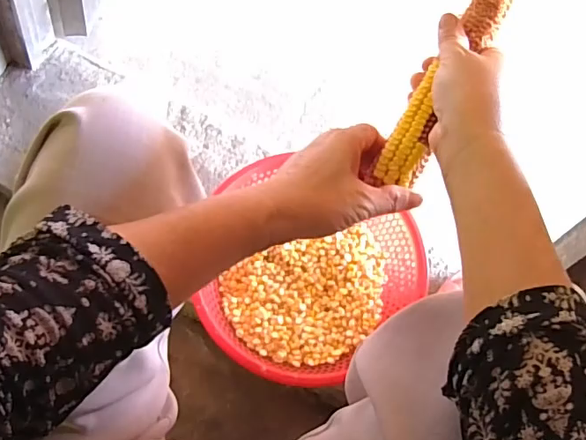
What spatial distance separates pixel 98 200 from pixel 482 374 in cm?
24.8

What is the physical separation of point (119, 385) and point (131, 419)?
3.6 centimetres

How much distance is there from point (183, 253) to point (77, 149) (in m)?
0.099

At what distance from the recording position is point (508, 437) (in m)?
0.247

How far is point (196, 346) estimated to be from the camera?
787 millimetres

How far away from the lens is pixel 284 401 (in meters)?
0.774

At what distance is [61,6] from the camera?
0.849 m

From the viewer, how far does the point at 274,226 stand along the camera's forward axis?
344mm

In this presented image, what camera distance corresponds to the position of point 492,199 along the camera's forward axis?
0.294m

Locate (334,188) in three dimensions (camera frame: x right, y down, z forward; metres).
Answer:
(0.027, -0.020, 0.355)

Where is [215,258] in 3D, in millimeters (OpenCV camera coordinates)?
(-47, 23, 328)

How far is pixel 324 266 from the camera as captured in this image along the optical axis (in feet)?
2.441

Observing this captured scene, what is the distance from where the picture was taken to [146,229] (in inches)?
12.02

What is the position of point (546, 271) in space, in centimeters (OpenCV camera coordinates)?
(13.9, 2.6, 27.4)

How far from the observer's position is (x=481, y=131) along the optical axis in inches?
12.29
